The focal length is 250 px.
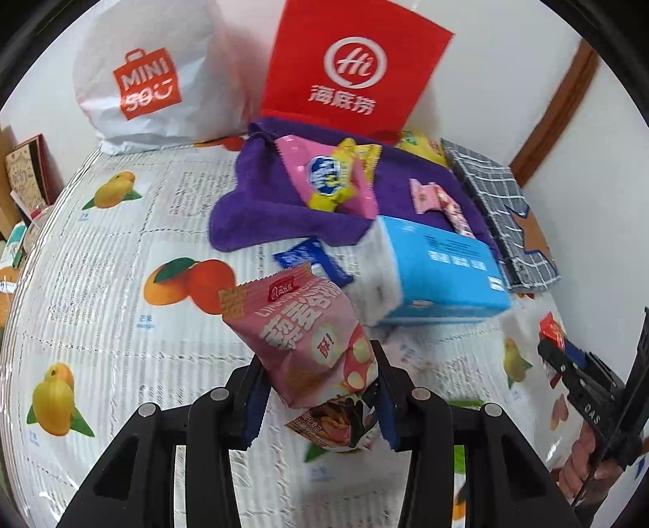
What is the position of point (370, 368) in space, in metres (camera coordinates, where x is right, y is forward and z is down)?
(0.017, 0.086, 0.039)

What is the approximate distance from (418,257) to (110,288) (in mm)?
265

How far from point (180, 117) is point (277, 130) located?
0.14 m

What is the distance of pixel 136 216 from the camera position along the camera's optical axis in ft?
0.67

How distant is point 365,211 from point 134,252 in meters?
0.24

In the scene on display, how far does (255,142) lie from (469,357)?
1.119 feet

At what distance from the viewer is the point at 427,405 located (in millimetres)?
63

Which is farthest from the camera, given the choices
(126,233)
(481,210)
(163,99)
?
(481,210)

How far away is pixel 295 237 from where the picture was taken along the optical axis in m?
0.24

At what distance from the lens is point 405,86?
0.29 metres

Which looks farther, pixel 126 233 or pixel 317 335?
pixel 126 233

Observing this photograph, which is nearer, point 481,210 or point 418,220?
point 418,220

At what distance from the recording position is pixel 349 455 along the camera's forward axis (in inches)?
5.50

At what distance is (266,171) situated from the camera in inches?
10.19

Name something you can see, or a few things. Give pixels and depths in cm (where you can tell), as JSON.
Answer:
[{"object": "pink snack packet", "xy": [308, 338], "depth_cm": 8.6}, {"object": "worktop", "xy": [99, 259]}]

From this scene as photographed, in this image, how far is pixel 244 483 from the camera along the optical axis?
11.1cm

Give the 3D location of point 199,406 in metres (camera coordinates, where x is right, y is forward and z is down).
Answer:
(-0.038, 0.061, 0.043)

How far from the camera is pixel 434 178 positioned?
39.4cm
